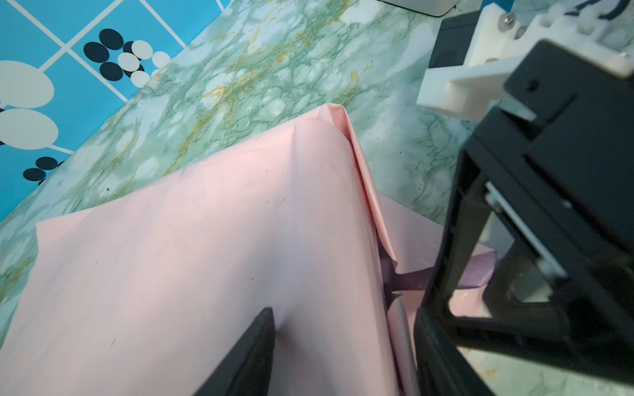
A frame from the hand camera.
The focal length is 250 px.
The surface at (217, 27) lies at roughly 358 mm from the camera.
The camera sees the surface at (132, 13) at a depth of 354 mm.
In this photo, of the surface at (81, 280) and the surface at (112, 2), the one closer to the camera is the surface at (81, 280).
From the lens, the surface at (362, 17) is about 249 mm away.
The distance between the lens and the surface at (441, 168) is 166 mm.
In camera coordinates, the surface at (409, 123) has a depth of 187 mm.
